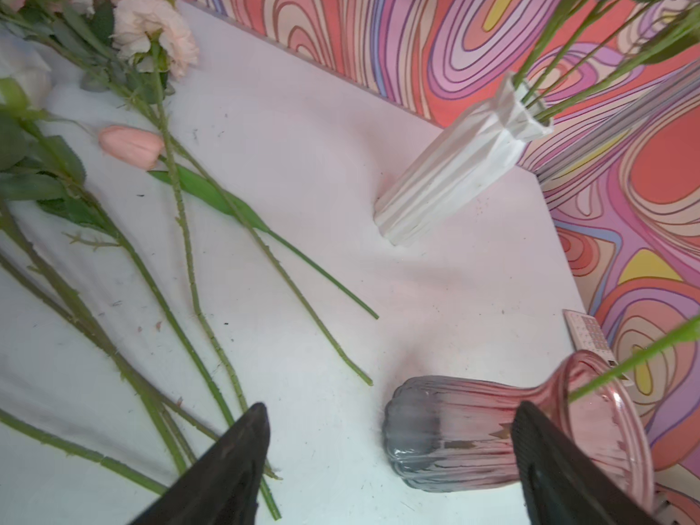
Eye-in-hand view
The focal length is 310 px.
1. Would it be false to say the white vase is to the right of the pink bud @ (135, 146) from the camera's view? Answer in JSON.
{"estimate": "no"}
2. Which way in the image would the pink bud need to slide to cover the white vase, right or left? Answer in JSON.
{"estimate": "right"}
